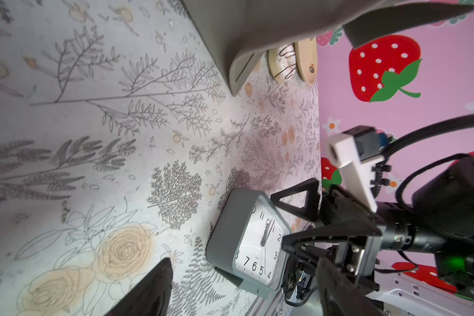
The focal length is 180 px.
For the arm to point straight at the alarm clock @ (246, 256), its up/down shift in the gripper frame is 4.3 inches down.
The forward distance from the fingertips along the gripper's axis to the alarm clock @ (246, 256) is 3.5 inches.
